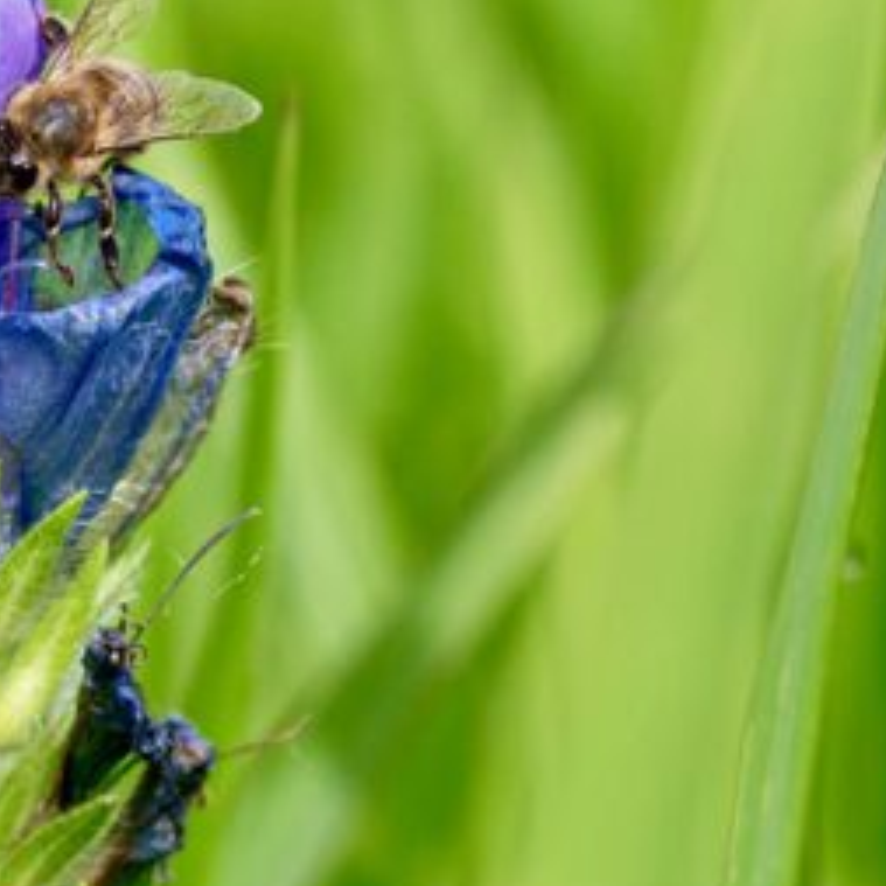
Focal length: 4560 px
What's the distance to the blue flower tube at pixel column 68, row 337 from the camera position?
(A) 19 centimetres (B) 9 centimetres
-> (A) 19 centimetres
